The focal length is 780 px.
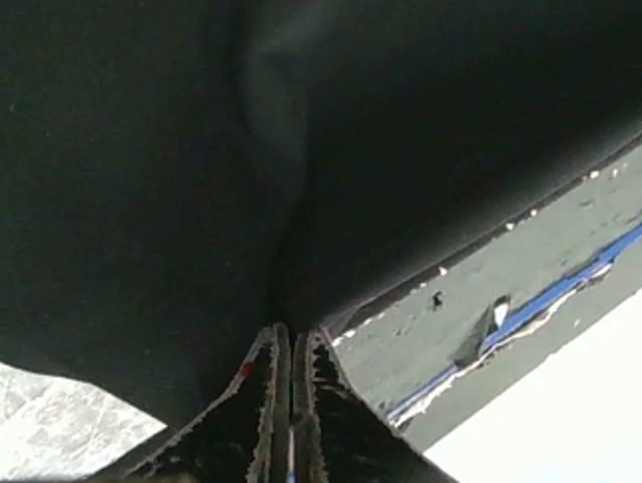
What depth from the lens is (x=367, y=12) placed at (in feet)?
0.534

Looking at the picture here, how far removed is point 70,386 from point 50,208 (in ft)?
0.199

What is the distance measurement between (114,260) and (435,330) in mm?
159

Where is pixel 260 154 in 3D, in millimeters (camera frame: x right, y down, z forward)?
(-13, -19, 168)

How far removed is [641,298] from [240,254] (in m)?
0.301

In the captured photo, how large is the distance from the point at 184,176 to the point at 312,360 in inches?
2.44

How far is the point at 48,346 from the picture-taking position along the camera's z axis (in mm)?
167

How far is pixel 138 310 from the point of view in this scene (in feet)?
0.565

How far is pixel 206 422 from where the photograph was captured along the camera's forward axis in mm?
93

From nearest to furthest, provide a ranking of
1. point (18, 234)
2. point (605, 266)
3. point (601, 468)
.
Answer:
point (18, 234) → point (605, 266) → point (601, 468)

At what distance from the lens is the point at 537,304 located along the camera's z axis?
13.15 inches

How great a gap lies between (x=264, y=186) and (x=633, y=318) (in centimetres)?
31.4

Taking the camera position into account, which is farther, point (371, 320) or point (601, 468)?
point (601, 468)

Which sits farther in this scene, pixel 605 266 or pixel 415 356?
pixel 605 266

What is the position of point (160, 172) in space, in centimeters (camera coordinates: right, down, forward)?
(-3.3, -1.4, 15.9)

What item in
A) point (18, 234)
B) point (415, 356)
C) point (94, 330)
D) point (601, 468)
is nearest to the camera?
point (18, 234)

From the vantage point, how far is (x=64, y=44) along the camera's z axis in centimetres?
13.4

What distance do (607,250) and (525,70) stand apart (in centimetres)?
20.1

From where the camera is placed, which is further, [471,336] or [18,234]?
[471,336]

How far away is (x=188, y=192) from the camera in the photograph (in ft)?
0.542

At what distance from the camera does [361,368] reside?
0.277 meters

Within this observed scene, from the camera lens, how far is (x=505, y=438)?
411 mm

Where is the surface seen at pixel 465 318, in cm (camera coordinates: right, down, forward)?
(5.5, 2.9, 30.2)
